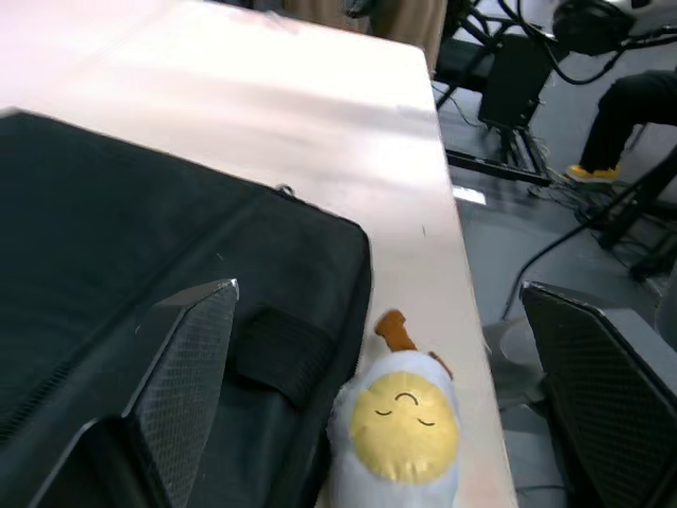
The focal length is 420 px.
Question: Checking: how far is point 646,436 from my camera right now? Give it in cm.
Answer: Roughly 6.2 cm.

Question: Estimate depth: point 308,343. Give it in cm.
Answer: Roughly 19.2 cm.

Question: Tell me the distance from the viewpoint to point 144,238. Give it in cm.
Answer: Roughly 22.5 cm.

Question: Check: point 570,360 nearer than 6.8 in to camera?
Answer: Yes.

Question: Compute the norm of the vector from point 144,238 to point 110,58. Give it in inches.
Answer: Roughly 14.7 in.

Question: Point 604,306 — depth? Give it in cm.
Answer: Roughly 7.7 cm.

